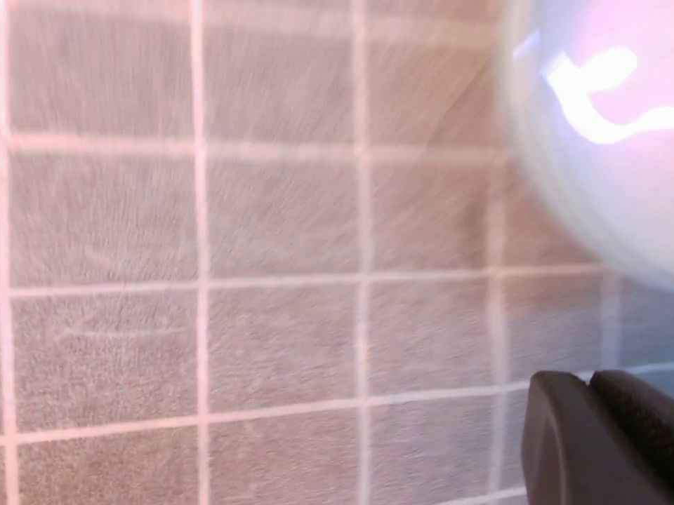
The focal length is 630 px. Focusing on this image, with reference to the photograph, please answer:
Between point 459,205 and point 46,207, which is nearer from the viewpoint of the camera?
point 46,207

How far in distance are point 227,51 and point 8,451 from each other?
0.125 m

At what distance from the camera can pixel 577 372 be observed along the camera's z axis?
23.2cm

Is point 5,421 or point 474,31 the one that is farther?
point 474,31

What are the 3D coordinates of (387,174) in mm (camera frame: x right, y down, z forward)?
(16, -25, 203)

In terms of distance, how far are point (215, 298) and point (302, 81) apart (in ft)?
0.233

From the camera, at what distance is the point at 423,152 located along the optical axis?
208mm

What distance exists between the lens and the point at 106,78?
0.571 ft

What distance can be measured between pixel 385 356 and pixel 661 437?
4.51 inches

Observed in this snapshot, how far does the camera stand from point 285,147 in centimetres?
19.2

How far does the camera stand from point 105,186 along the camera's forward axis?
0.568 feet

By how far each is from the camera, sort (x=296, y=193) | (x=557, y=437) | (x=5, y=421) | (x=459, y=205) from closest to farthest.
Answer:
(x=557, y=437)
(x=5, y=421)
(x=296, y=193)
(x=459, y=205)

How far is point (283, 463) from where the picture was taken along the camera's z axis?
0.194 meters

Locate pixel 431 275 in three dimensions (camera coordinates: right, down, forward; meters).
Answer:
(0.031, 0.008, 0.208)

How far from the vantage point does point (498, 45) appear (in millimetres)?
218

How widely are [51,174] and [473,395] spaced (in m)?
0.148

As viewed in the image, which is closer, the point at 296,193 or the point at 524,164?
the point at 296,193

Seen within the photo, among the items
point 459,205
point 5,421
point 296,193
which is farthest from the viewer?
point 459,205

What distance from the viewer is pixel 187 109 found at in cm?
18.2

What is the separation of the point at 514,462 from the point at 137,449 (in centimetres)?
12.9

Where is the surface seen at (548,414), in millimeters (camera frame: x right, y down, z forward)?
(34, 26, 102)

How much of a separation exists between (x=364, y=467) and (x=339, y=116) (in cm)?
11.3

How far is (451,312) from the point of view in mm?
212
